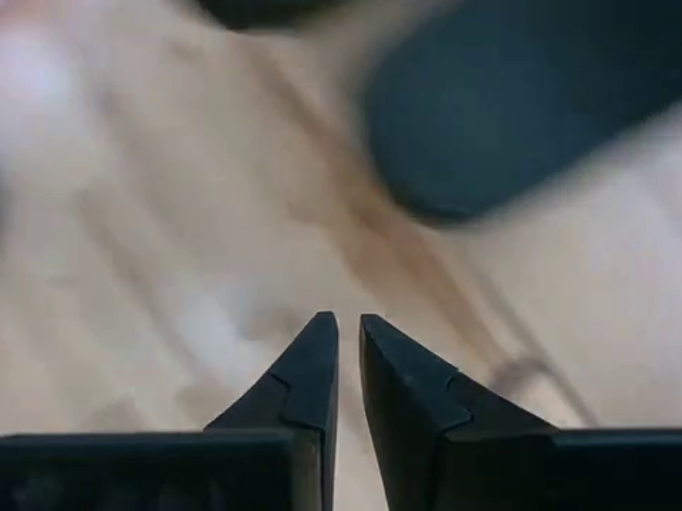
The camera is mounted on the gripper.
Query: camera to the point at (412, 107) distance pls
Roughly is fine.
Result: 13 inches
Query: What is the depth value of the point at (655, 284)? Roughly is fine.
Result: 14 inches
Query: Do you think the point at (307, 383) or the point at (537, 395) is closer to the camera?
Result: The point at (307, 383)
